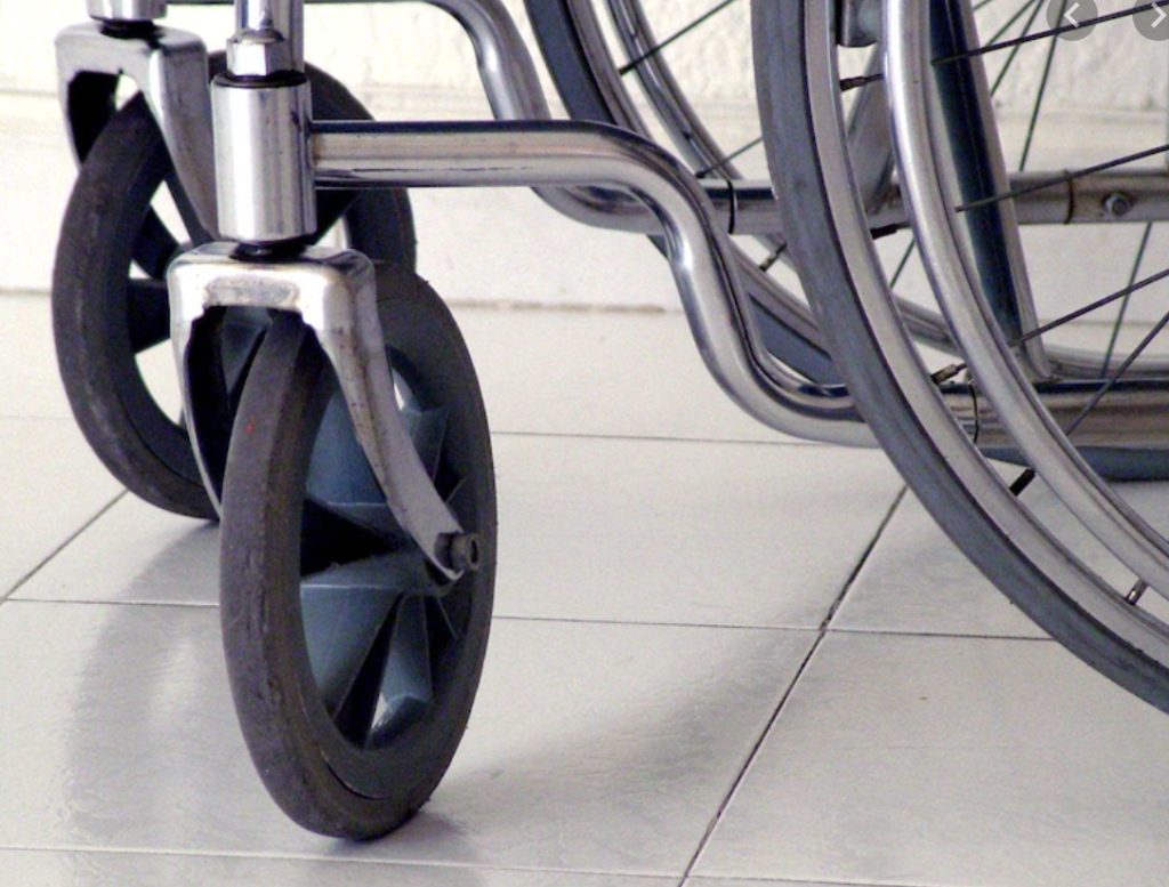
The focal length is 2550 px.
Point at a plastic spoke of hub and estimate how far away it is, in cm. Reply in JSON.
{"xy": [147, 313], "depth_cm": 110.1}
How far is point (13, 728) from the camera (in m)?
0.99
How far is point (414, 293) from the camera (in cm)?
89.9
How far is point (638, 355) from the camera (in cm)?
139.8
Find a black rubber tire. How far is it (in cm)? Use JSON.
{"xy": [308, 532], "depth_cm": 88.7}
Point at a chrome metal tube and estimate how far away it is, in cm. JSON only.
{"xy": [612, 169], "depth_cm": 88.3}
